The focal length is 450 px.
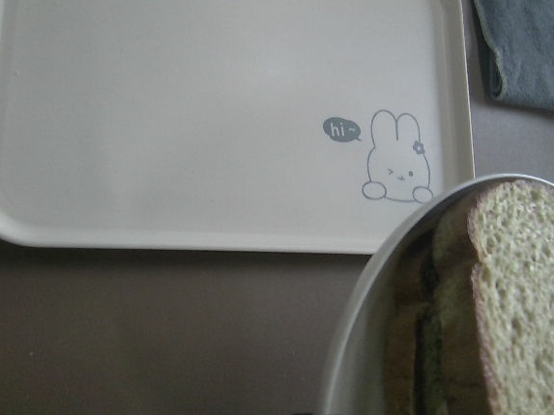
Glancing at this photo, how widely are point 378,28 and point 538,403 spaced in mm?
264

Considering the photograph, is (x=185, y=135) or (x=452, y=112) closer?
(x=185, y=135)

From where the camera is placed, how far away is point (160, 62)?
25.2cm

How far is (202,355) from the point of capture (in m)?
0.241

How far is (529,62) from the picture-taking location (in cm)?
37.6

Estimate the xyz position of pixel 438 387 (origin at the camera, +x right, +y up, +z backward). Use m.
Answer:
(0.052, -0.059, -0.146)

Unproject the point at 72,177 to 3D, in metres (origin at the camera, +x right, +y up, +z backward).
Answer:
(-0.101, 0.015, -0.224)

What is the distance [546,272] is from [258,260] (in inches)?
5.83

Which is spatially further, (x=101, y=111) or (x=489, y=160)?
(x=489, y=160)

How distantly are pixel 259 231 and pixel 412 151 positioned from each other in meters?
0.134

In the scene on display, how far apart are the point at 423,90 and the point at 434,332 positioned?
0.741 feet

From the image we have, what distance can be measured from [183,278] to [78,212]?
0.062 m

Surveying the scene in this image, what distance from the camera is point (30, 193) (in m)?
0.215

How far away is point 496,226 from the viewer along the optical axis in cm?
15.9

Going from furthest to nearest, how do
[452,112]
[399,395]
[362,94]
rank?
[452,112]
[362,94]
[399,395]

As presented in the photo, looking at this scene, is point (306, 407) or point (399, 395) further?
point (306, 407)

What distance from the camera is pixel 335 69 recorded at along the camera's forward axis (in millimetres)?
300

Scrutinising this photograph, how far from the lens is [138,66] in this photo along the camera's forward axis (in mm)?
246

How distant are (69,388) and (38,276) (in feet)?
0.180

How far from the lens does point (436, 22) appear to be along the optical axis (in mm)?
345

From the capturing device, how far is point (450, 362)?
145 mm

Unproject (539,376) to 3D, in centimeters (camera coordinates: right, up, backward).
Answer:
(8.4, -5.5, -14.3)

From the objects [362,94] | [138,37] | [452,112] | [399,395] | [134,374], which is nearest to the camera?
[399,395]
